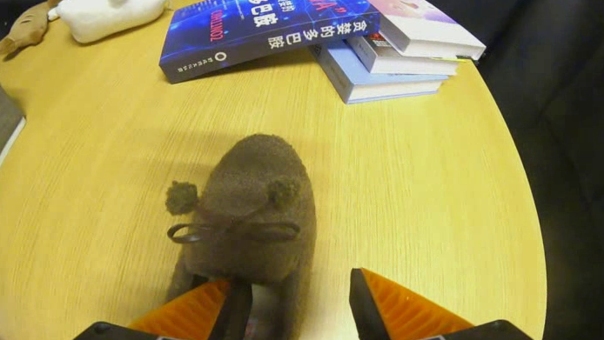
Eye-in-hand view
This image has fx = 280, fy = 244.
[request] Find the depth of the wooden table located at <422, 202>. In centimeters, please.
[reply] Roughly 27.0 cm from the viewpoint.
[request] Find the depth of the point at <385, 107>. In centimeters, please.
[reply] Roughly 34.1 cm from the viewpoint.
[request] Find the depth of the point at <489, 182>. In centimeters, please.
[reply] Roughly 29.5 cm from the viewpoint.
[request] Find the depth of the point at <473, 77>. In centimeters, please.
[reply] Roughly 42.6 cm from the viewpoint.
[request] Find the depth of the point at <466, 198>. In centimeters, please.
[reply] Roughly 27.7 cm from the viewpoint.
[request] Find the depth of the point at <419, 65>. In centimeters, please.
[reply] Roughly 32.7 cm from the viewpoint.
